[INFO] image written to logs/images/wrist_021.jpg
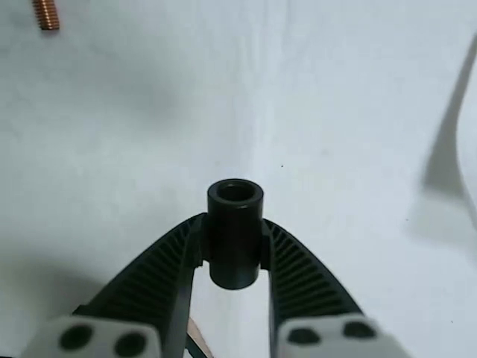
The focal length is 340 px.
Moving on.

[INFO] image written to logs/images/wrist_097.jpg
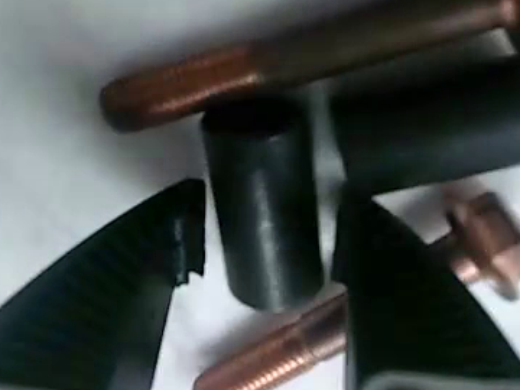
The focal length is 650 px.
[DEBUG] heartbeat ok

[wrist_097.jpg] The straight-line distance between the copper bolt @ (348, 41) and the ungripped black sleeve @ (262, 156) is 2.3 centimetres.
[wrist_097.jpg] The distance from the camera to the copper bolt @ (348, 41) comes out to 10.2 centimetres.
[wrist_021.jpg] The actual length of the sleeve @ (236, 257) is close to 4.5 centimetres.
